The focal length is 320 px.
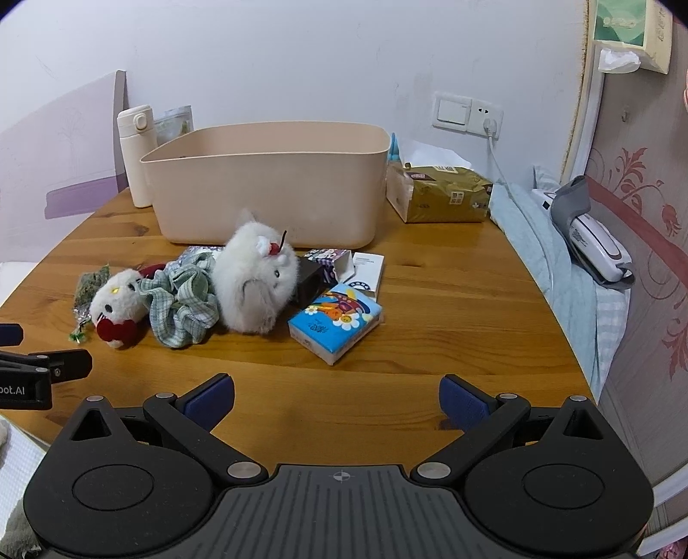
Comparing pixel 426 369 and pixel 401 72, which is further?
pixel 401 72

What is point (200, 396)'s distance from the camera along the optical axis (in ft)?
0.33

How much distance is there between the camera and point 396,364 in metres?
0.25

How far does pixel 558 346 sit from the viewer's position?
261 mm

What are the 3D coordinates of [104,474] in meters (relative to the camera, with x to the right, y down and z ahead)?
(-0.048, 0.035, 0.045)

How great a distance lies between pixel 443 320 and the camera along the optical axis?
0.937 feet

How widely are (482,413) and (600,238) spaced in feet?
1.85

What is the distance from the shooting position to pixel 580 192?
49.3 cm

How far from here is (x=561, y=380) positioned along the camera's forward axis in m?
0.23

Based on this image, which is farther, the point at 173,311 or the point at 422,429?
the point at 173,311

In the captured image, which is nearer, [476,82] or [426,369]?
[426,369]

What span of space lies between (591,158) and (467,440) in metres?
0.88

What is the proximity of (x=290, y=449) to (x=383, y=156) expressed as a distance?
0.27 m

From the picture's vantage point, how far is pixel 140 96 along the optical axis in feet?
1.93

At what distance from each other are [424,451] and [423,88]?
72.0 centimetres

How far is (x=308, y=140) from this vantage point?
446 millimetres

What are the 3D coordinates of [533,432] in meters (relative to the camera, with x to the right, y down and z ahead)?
(0.059, 0.040, 0.080)
